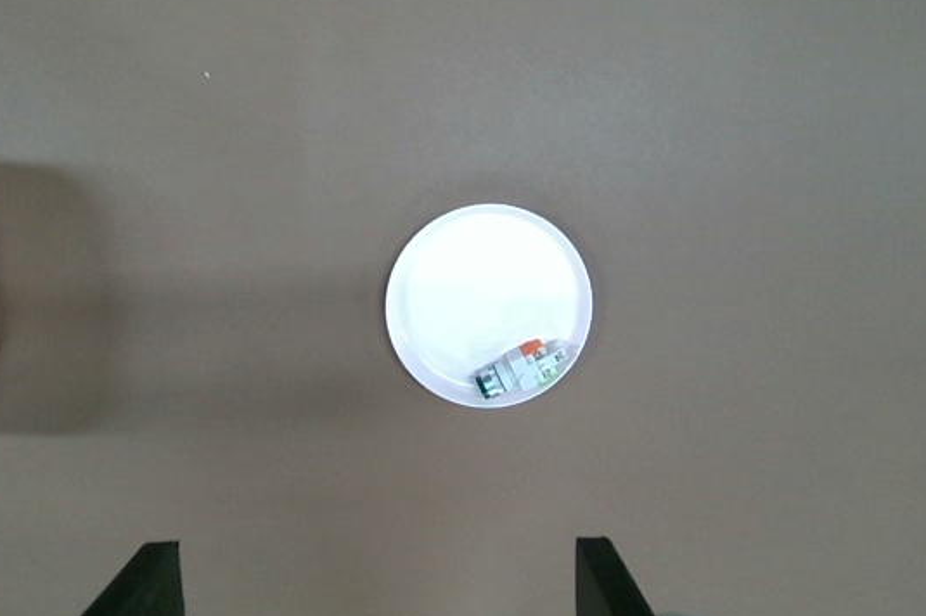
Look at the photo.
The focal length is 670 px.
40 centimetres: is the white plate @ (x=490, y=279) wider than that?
no
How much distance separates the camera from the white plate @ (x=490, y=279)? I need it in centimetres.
I'd estimate 60.6 centimetres.
